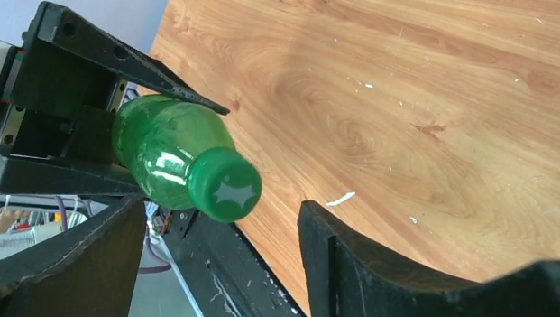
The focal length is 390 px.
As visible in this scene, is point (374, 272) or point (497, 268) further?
point (497, 268)

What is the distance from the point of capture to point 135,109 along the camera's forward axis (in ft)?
0.713

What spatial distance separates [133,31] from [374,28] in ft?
1.753

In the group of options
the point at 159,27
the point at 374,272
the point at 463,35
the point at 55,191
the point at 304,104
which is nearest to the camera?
the point at 374,272

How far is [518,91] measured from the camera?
27.6cm

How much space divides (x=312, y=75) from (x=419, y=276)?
0.357 metres

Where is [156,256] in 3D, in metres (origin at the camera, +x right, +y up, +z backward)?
(-0.194, -0.153, -0.589)

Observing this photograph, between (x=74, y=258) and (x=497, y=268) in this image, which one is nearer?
(x=74, y=258)

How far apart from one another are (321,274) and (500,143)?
223mm

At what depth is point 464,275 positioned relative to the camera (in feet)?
0.923

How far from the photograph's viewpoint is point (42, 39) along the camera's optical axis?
7.60 inches

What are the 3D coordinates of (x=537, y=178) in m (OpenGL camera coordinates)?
(0.160, -0.012, -0.260)

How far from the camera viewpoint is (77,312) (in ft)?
0.272

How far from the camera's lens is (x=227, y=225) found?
1.567 feet

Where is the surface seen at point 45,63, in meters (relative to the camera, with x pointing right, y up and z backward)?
(-0.132, 0.053, -0.203)

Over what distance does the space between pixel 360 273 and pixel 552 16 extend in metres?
0.273

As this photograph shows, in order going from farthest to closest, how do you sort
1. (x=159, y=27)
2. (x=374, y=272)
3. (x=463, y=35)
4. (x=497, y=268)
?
(x=159, y=27) → (x=463, y=35) → (x=497, y=268) → (x=374, y=272)

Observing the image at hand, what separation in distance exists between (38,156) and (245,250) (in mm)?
268

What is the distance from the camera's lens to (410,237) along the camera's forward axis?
0.312 meters

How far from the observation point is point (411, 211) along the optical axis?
315 millimetres

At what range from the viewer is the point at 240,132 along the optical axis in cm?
48.9

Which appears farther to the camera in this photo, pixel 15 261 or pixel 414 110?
pixel 414 110

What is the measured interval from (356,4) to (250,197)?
0.288 m
